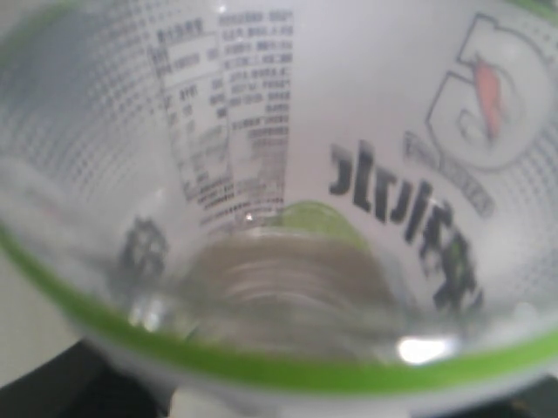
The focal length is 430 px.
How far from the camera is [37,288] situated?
0.185 metres

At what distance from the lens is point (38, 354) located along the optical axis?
0.170 metres

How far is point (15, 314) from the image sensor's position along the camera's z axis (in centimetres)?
17.9
